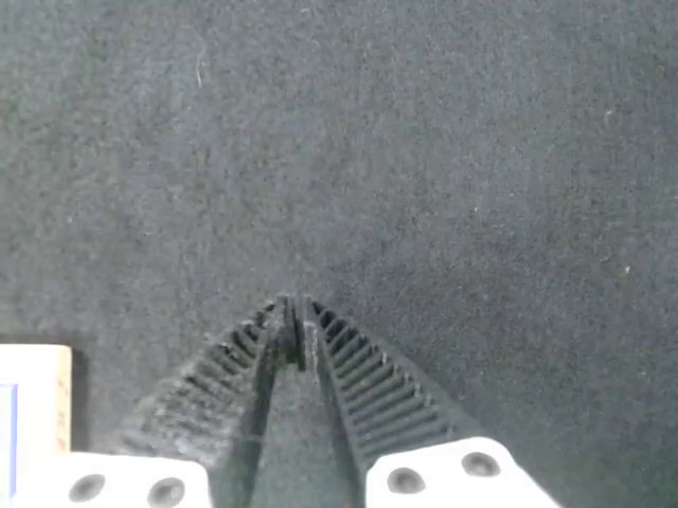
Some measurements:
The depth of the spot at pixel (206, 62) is 0.15 m.
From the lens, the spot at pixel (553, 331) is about 0.14 m away.
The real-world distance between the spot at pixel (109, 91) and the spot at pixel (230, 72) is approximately 0.04 m.
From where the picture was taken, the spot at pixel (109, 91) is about 0.15 m away.
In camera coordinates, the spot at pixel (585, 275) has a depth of 0.14 m.
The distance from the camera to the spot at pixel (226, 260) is 0.14 m.
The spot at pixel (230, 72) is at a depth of 0.15 m.
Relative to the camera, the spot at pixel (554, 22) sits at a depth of 0.15 m.
